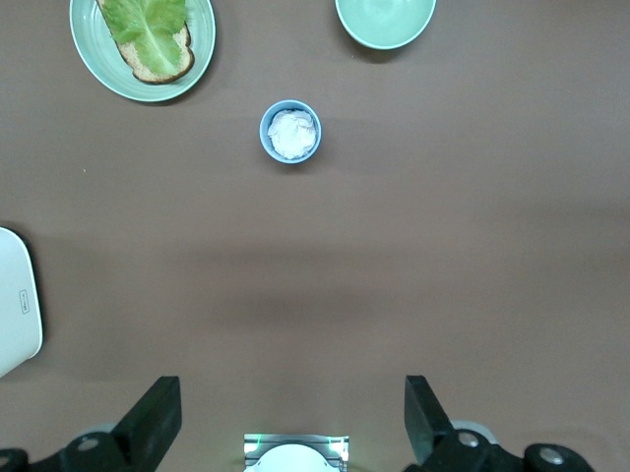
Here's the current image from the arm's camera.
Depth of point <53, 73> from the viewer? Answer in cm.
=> Around 56.1 centimeters
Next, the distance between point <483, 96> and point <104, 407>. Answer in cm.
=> Around 83.5 centimeters
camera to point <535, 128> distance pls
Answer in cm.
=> Around 59.1 centimeters
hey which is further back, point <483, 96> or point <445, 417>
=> Point <483, 96>
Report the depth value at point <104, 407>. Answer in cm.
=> Around 68.7 centimeters
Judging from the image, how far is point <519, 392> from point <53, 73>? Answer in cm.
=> Around 93.6 centimeters
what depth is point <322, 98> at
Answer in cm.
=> Around 57.7 centimeters
